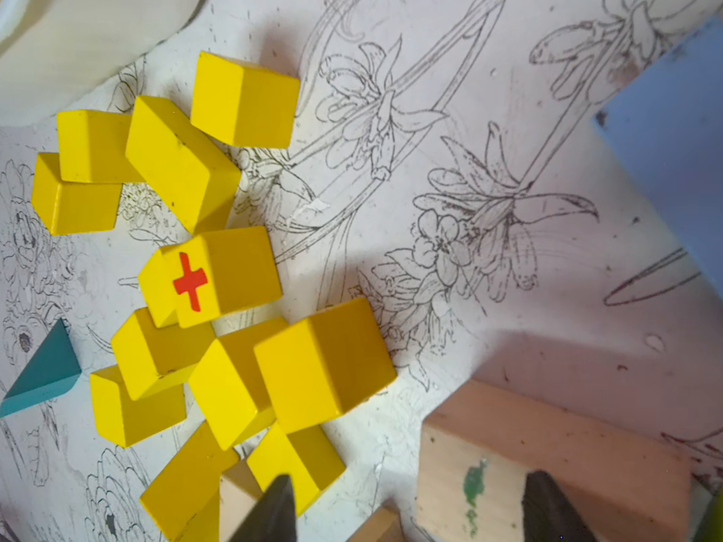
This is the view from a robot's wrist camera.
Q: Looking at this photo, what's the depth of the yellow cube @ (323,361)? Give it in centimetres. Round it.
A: 13
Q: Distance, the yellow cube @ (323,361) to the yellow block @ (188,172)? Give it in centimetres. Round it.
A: 10
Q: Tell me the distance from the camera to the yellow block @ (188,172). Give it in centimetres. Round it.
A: 19
